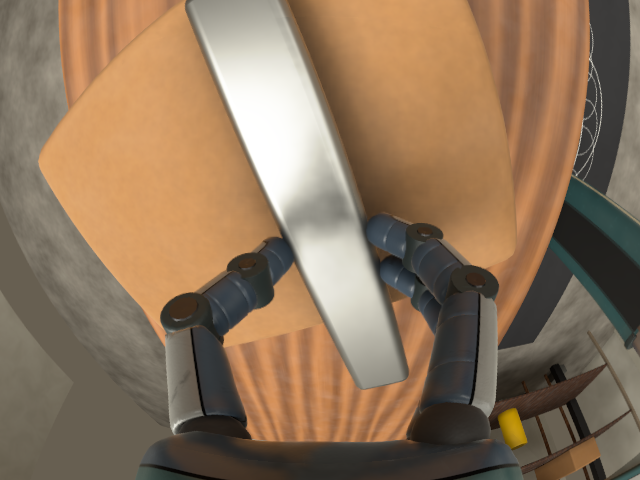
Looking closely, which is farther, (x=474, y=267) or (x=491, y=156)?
(x=491, y=156)

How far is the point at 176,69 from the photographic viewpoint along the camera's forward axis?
95mm

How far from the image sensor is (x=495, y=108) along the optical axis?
10.1cm

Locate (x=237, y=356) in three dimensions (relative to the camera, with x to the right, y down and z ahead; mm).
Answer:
(-159, 224, 501)

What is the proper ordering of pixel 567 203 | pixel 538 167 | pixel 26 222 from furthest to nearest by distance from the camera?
1. pixel 26 222
2. pixel 567 203
3. pixel 538 167

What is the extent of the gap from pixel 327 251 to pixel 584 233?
767mm

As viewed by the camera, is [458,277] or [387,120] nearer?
[458,277]

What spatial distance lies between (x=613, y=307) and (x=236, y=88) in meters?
0.781

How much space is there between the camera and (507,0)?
18.1 centimetres

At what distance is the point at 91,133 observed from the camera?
0.108 m

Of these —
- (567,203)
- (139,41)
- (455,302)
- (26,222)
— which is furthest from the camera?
(26,222)

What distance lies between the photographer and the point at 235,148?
0.379 ft

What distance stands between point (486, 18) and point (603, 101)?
1.432 meters

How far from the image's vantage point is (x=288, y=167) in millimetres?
96

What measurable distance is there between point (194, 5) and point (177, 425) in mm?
124

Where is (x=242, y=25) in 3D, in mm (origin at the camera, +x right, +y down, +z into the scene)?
(-25, -70, 72)

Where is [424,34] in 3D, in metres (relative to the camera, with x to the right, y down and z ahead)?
(0.041, -0.081, 0.087)

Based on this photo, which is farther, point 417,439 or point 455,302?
point 455,302

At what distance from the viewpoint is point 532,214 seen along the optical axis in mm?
321

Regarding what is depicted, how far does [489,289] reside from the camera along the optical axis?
67 mm

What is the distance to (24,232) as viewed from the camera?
1.313 m

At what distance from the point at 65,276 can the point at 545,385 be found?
15.801 ft

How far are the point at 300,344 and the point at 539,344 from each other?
2.394 m
